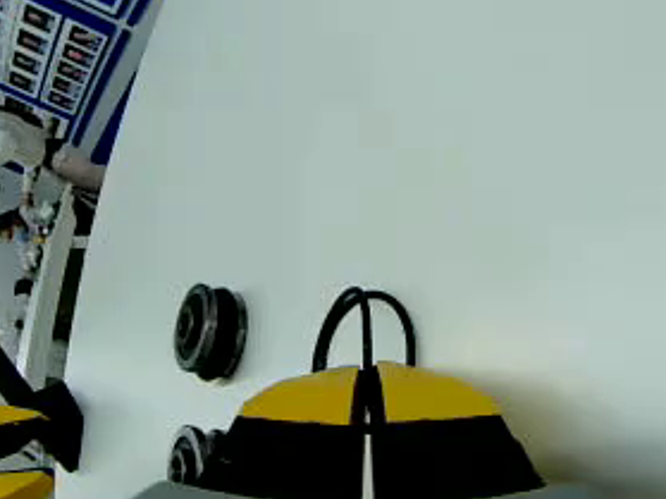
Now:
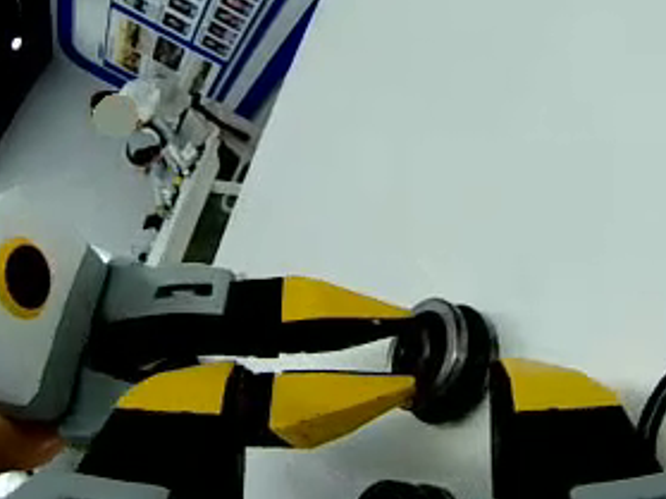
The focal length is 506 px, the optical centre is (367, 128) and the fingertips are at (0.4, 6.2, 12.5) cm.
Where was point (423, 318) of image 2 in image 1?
[191, 299]
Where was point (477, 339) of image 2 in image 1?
[226, 310]
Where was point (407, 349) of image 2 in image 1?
[182, 325]
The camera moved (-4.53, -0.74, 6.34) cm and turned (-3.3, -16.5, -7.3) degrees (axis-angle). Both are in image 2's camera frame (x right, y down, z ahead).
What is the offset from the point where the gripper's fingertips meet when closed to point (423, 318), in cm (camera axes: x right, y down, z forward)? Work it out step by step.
Match in image 1: (191, 299)
Lens distortion: too large to triangulate
Depth ≈ 16.7 cm
Right of the camera ≈ 1.9 cm
Down from the camera ≈ 6.6 cm
From the fingertips = (right, down, depth) - fingertips = (1.9, 6.6, 16.7) - (0.4, 6.2, 12.5) = (1.5, 0.4, 4.2) cm
If I closed now, would that point be between the fingertips? no
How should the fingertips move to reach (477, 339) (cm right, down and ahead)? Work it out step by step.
Match in image 1: (226, 310)
Lens distortion: too large to triangulate
Depth ≈ 15.2 cm
Right of the camera ≈ 3.6 cm
Down from the camera ≈ 6.8 cm
From the fingertips = (right, down, depth) - fingertips = (3.6, 6.8, 15.2) - (0.4, 6.2, 12.5) = (3.2, 0.6, 2.7) cm
If I closed now, would that point be between the fingertips? no
